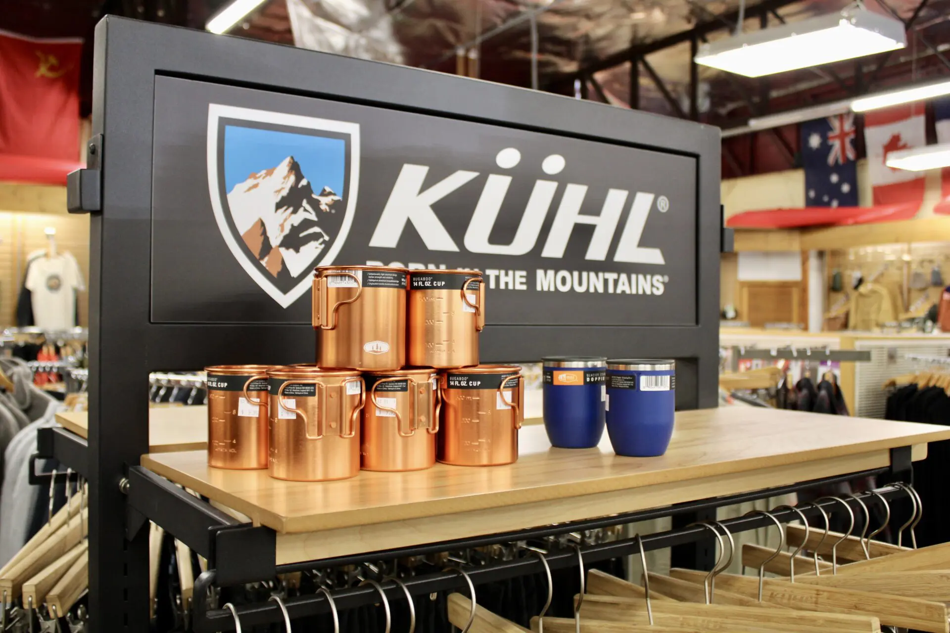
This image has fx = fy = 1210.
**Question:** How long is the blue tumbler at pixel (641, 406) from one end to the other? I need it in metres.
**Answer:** 0.1 meters

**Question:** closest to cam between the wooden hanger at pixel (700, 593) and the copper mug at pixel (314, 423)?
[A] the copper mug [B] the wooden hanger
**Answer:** A

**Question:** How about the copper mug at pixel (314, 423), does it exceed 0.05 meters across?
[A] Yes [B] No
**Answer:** A

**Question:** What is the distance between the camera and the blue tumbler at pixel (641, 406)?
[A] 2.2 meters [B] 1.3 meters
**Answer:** B

